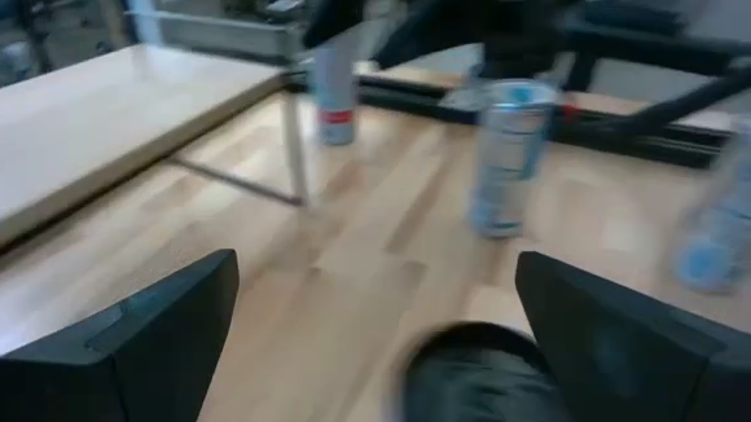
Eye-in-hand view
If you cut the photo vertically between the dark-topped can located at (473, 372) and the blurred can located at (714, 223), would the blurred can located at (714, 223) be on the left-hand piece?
no
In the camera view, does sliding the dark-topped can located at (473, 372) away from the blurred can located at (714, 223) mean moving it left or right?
left
